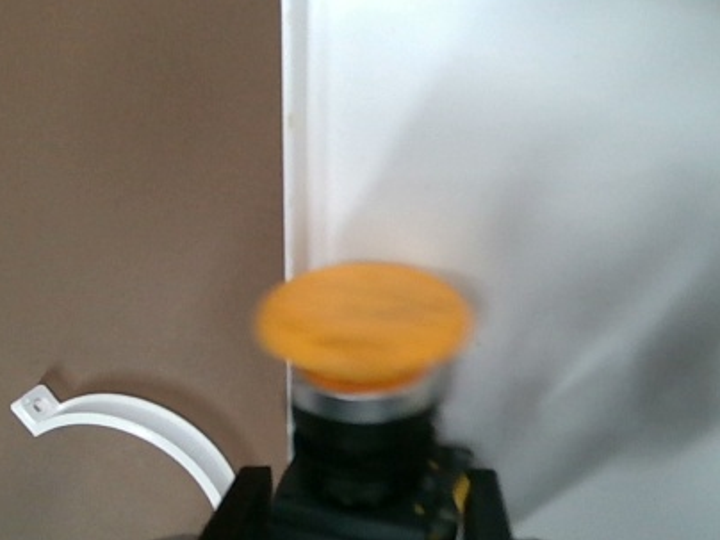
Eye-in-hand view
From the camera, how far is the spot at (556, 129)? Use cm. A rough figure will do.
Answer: 16 centimeters
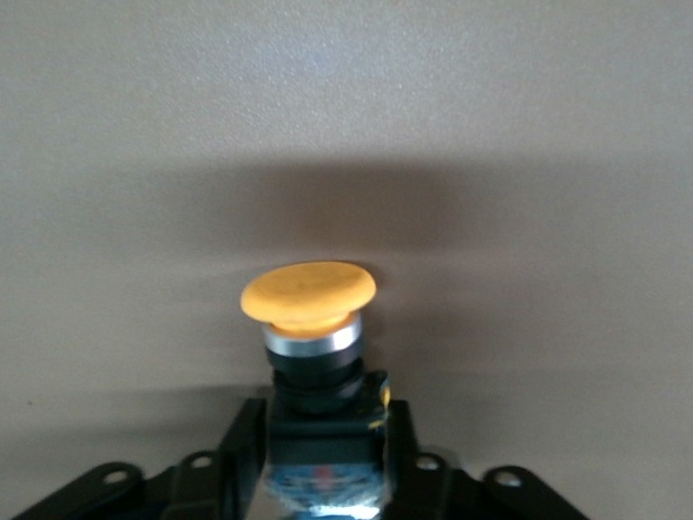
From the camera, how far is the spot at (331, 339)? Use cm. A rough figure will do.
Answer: 12 centimeters
